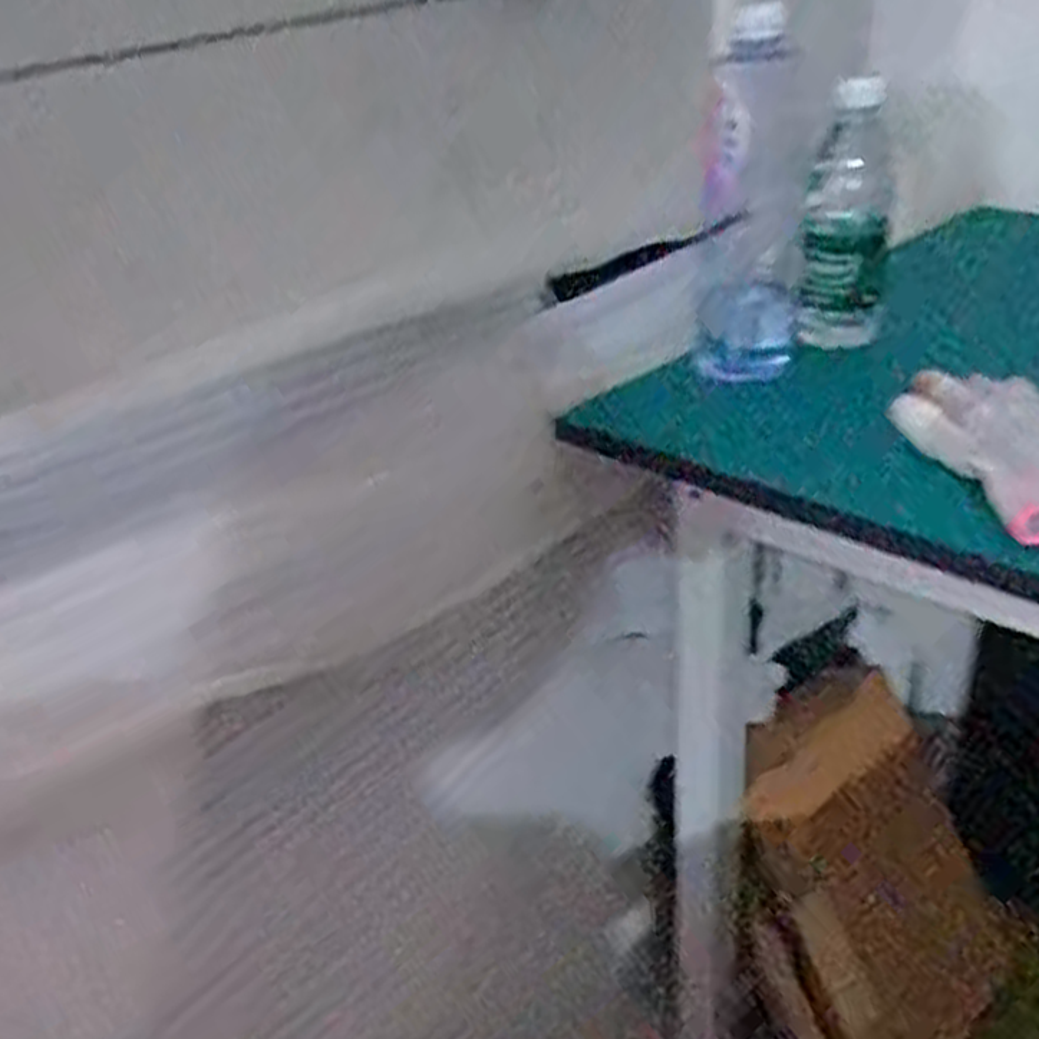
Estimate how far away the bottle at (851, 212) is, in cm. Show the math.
Opposite edges: (860, 74), (831, 350)
Actual size ≈ 19.4 cm
Apparent size = sqrt((860 - 831)^2 + (350 - 74)^2) = 278 px
Focal length ≈ 1090 px
Depth = focal length * actual size / apparent size = 1090 * 19.4 / 278 = 76.1 cm
